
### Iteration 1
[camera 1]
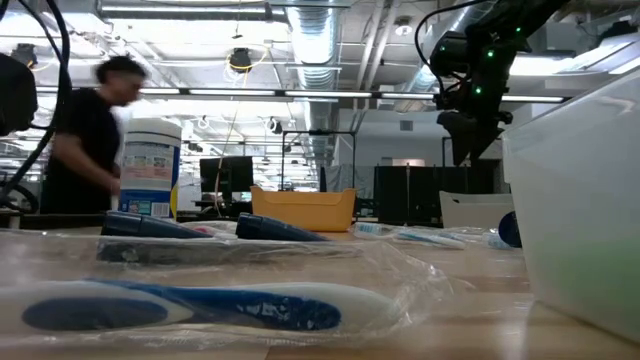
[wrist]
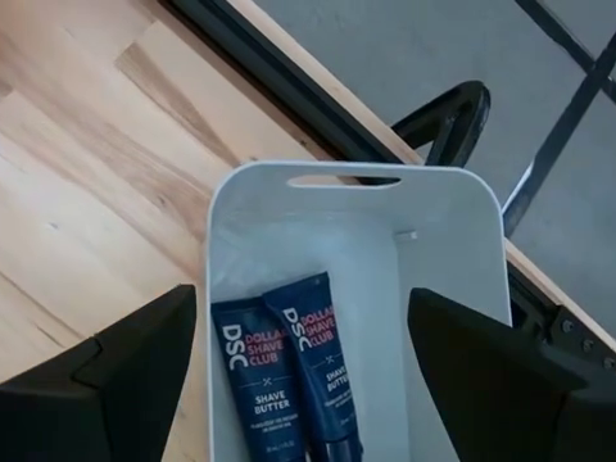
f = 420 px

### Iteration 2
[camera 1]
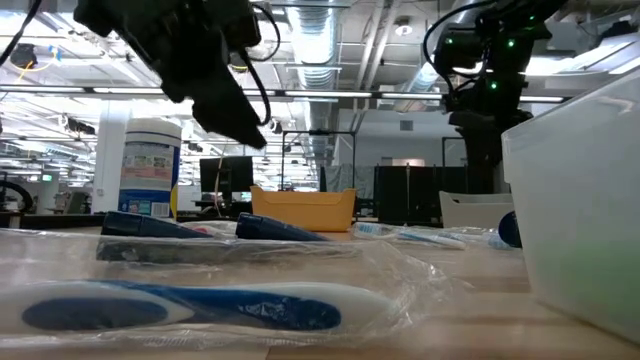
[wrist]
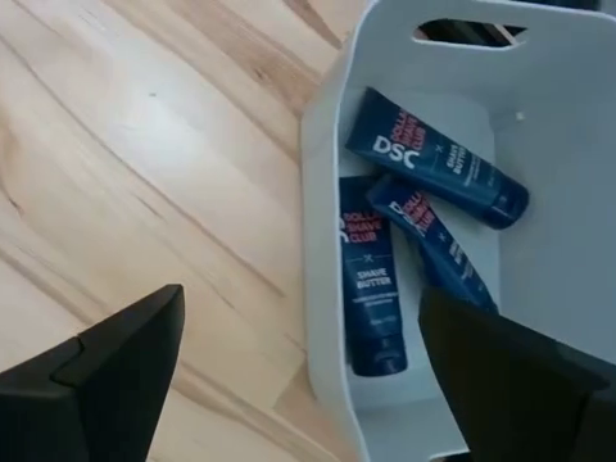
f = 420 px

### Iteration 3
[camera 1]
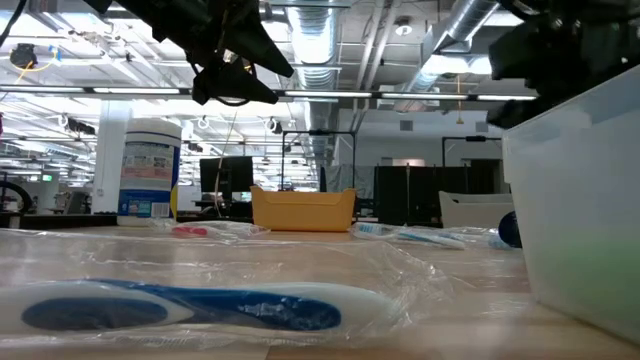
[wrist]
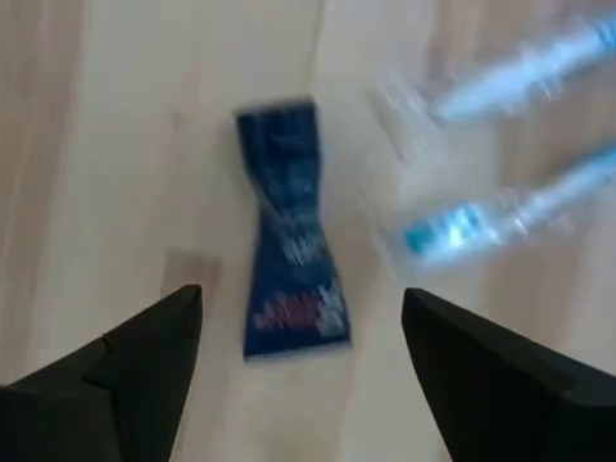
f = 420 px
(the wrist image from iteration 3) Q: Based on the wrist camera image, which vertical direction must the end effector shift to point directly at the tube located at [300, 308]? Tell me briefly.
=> It's down.
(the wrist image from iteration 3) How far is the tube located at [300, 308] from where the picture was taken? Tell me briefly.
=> About 16.3 cm.
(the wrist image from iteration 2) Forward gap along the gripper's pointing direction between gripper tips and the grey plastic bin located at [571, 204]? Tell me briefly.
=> It's 10.5 cm.
